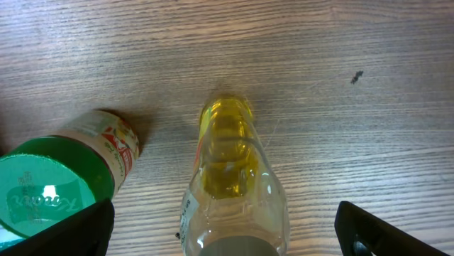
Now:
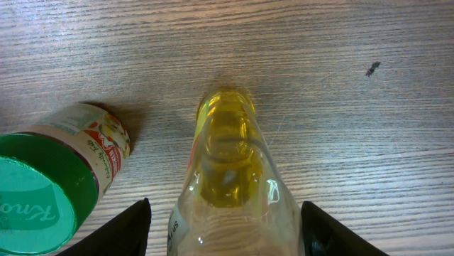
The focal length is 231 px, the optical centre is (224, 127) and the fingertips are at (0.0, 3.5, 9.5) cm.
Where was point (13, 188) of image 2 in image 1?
[44, 182]
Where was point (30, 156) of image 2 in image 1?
[61, 154]
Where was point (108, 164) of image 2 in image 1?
[122, 164]
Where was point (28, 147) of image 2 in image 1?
[58, 148]
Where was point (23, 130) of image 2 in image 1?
[50, 133]
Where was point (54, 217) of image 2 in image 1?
[78, 208]
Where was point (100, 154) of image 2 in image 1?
[115, 155]
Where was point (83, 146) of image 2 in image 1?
[101, 147]
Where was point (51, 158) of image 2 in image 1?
[77, 157]
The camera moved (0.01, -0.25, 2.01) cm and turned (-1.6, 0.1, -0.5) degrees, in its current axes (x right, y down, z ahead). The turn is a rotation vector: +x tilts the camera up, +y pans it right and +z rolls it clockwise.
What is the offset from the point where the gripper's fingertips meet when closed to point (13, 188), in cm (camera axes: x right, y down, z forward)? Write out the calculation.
Match in image 1: (44, 182)
Lens distortion: small
Corrected for the turn = (44, 182) rotated by (1.6, -0.1, 0.5) degrees = (44, 174)
Disparity in x = 44 − 13 = 31 px
Pixels from centre = 44 − 224 = -180 px
Depth = (focal length × move right − pixels from centre × move ahead) ÷ disparity = (231 × 0.01 − (-180) × 2.01) ÷ 31 = (2.31 − (-361.8)) ÷ 31 = 364.11 ÷ 31 = 11.7 cm
Right of the camera ≈ -10.9 cm
Down from the camera ≈ 3.1 cm
Offset = (right, down, depth) − fingertips = (-10.9, 3.1, 11.7) − (0.0, 3.5, 9.5) = (-10.9, -0.4, 2.2) cm
Between the fingers? no
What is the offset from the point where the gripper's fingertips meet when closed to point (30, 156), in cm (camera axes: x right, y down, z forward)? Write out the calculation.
Match in image 1: (61, 154)
Lens distortion: small
Corrected for the turn = (61, 154) rotated by (1.6, -0.1, 0.5) degrees = (61, 146)
Disparity in x = 61 − 30 = 31 px
Pixels from centre = 61 − 224 = -163 px
Depth = (focal length × move right − pixels from centre × move ahead) ÷ disparity = (231 × 0.01 − (-163) × 2.01) ÷ 31 = (2.31 − (-327.63)) ÷ 31 = 329.94 ÷ 31 = 10.6 cm
Right of the camera = (x − centre x) × depth ÷ focal length = (30 − 224) × 10.6 ÷ 231 = -8.9 cm
Down from the camera = (y − centre y) × depth ÷ focal length = (156 − 127) × 10.6 ÷ 231 = 1.3 cm
Offset = (right, down, depth) − fingertips = (-8.9, 1.3, 10.6) − (0.0, 3.5, 9.5) = (-8.9, -2.2, 1.1) cm
Between the fingers? no
